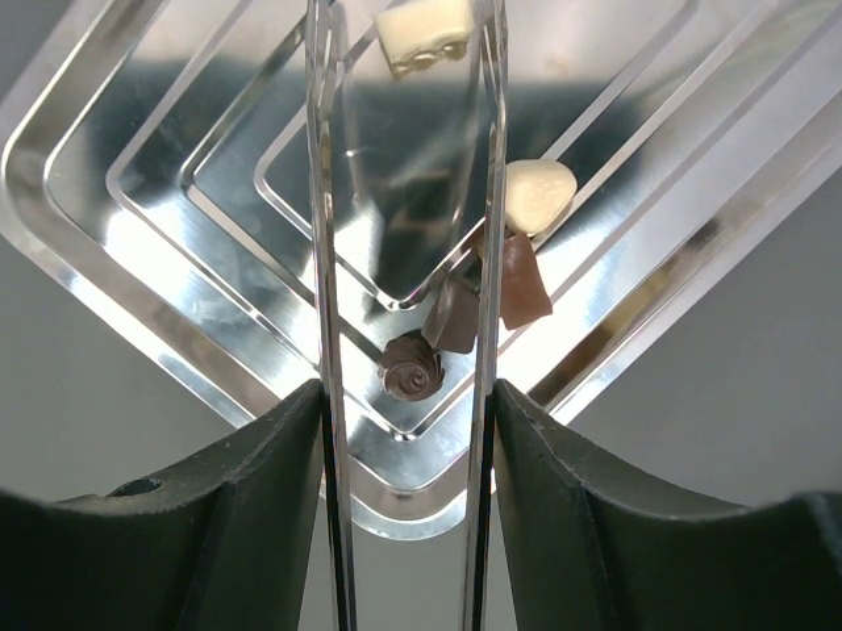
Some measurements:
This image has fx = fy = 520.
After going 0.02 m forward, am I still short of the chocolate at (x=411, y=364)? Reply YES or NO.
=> YES
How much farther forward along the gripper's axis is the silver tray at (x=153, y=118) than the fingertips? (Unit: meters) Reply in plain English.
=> Along where the gripper points, the separation between its tips and the silver tray at (x=153, y=118) is 0.117 m.
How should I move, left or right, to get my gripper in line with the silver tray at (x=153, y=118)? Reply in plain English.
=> Relative to my fingers, the silver tray at (x=153, y=118) is on my left.
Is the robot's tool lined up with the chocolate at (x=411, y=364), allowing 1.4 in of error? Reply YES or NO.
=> NO
